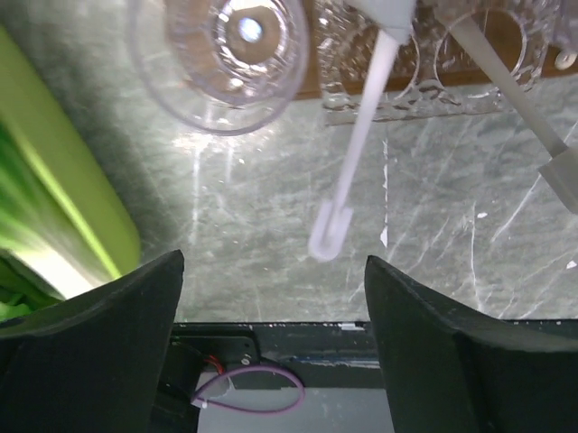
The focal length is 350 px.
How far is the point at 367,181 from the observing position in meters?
0.313

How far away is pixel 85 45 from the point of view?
0.279 metres

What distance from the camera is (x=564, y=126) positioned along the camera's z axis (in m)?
0.270

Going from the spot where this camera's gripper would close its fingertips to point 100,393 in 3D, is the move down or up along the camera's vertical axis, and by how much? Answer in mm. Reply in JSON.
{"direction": "down", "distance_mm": 25}

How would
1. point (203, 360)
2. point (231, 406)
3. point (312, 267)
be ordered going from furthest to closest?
1. point (231, 406)
2. point (203, 360)
3. point (312, 267)

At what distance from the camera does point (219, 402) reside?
1.702 ft

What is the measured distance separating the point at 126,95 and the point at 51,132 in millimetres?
65

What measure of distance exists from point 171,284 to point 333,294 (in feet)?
0.906

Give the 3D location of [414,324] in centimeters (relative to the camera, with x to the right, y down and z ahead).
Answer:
(3.3, 2.7, 9.1)

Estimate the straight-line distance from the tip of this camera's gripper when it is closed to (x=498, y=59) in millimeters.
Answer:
138

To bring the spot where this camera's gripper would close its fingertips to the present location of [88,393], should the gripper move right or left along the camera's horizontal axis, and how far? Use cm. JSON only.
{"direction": "left", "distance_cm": 4.0}

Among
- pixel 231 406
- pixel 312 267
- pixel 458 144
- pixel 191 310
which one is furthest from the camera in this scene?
pixel 231 406

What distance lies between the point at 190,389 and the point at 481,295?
34.4 cm

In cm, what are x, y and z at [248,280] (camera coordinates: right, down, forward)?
(-4.3, 6.9, 39.1)

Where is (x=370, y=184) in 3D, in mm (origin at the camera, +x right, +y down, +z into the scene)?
(73, -30, 314)

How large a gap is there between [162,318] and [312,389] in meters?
0.408

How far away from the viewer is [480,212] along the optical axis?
315 mm

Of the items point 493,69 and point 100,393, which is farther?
point 493,69

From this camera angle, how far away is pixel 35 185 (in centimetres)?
25.5

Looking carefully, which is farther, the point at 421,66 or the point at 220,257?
the point at 220,257

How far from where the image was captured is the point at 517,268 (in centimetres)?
34.1

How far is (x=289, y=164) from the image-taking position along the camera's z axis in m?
0.313

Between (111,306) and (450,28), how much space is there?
0.566 ft

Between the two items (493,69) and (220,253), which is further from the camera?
(220,253)

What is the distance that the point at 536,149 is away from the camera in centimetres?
28.1

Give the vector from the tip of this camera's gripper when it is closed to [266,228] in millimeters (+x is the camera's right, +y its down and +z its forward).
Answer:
(-15, -8, 202)

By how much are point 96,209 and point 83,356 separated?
9.69 inches
